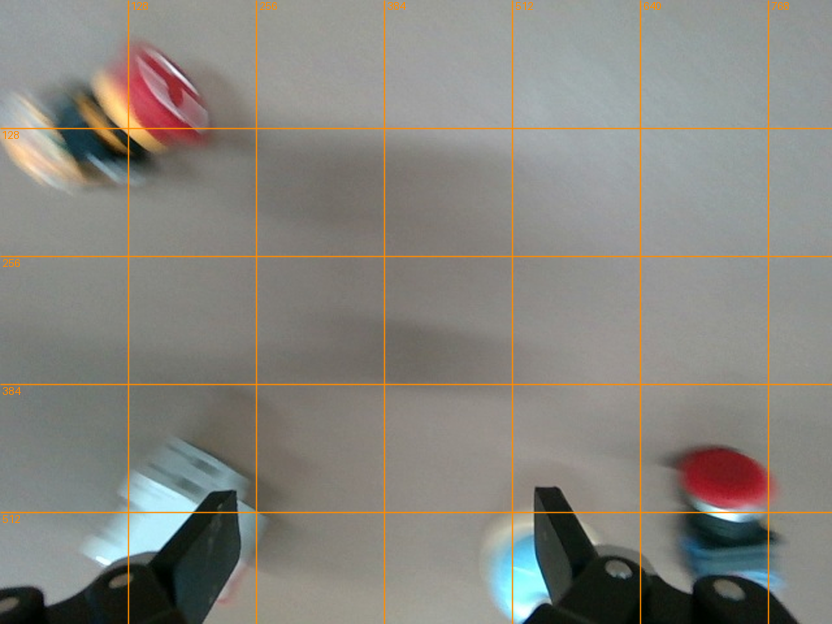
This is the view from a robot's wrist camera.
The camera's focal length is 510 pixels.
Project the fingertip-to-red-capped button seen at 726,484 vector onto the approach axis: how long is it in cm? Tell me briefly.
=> About 6.4 cm along the axis.
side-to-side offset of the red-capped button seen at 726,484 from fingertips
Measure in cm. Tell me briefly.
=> My estimate is 15.4 cm right.
